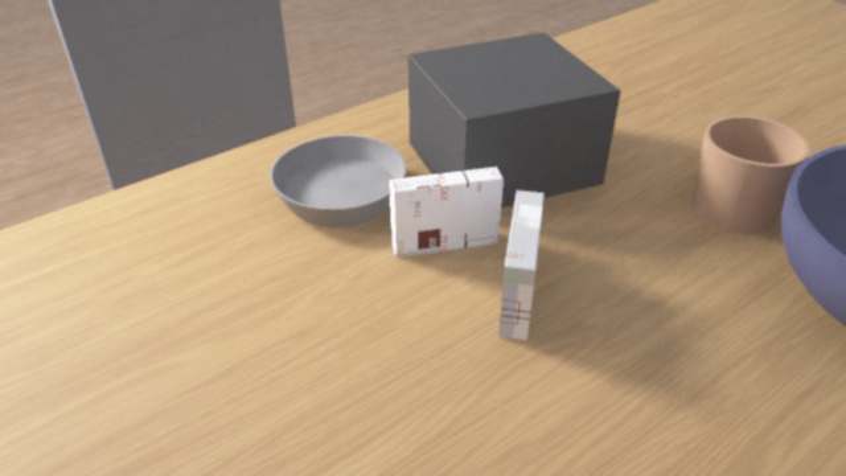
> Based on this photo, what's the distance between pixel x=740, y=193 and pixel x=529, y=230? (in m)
0.21
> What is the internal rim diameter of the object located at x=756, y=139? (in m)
0.08
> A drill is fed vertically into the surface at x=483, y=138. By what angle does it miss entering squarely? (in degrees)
90
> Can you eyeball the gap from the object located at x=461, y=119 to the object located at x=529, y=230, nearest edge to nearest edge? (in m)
0.06
